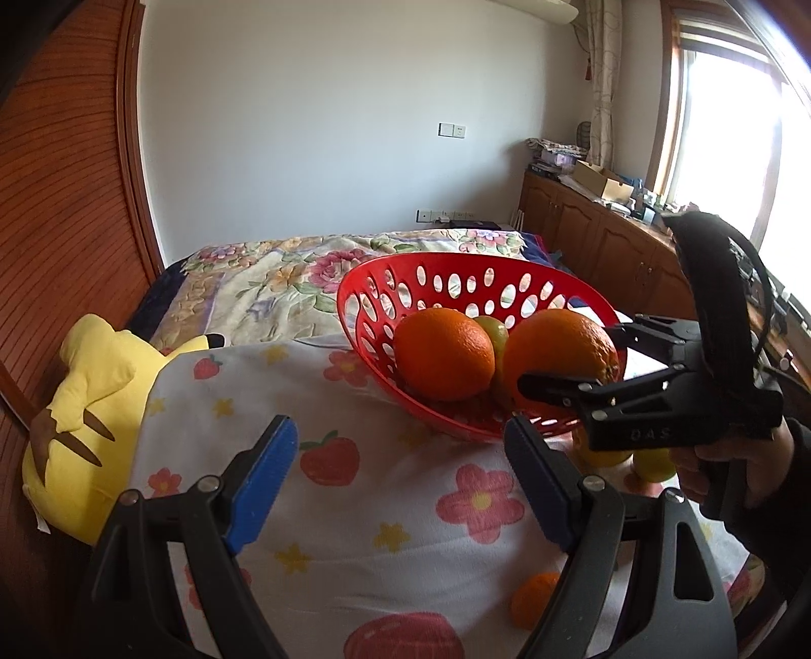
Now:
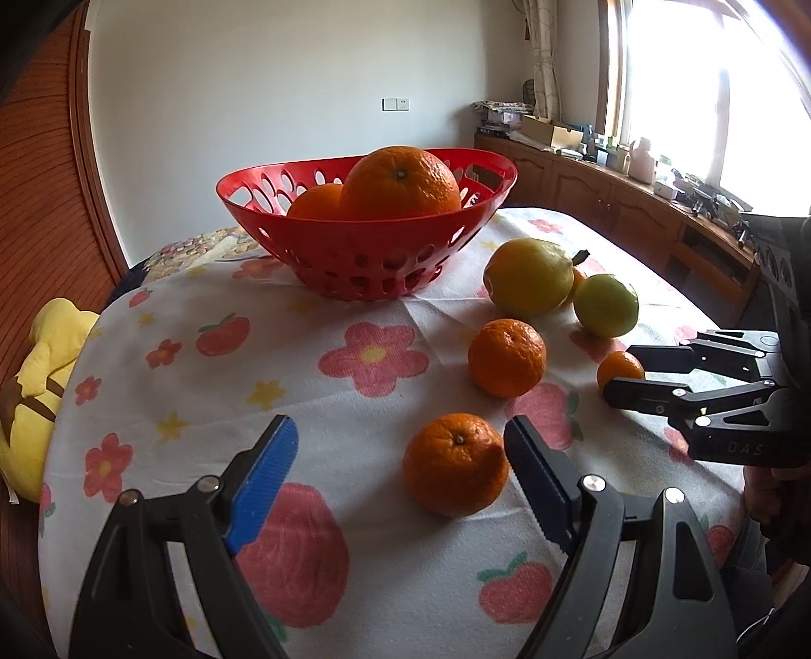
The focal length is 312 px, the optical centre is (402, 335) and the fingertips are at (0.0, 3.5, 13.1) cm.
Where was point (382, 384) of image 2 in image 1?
[490, 531]
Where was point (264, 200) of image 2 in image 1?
[370, 307]
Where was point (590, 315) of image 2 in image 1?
[641, 467]
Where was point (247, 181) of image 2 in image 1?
[356, 285]
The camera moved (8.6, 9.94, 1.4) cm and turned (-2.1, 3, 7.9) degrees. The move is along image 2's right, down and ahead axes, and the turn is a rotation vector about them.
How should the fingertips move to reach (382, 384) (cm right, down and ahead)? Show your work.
Same point in image 1: (490, 531)
Lens distortion: too large to triangulate
Estimated depth ~ 18.6 cm
Right of the camera = (x - centre x) * depth / focal length = (382 - 402) * 18.6 / 312 = -1.2 cm
Down from the camera = (y - centre y) * depth / focal length = (384 - 335) * 18.6 / 312 = 2.9 cm
From the fingertips = (right, down, depth) - fingertips = (-1.2, 2.9, 18.6) - (0.0, 3.5, 13.1) = (-1.2, -0.6, 5.5) cm
Is that point where the fingertips would close? no
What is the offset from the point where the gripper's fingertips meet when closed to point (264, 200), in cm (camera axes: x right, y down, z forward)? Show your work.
Same point in image 1: (370, 307)
Lens distortion: too large to triangulate
Estimated depth ~ 26.2 cm
Right of the camera ~ -13.5 cm
Down from the camera ~ -13.2 cm
From the fingertips = (right, down, depth) - fingertips = (-13.5, -13.2, 26.2) - (0.0, 3.5, 13.1) = (-13.5, -16.7, 13.1) cm
Is that point where the fingertips would close? no
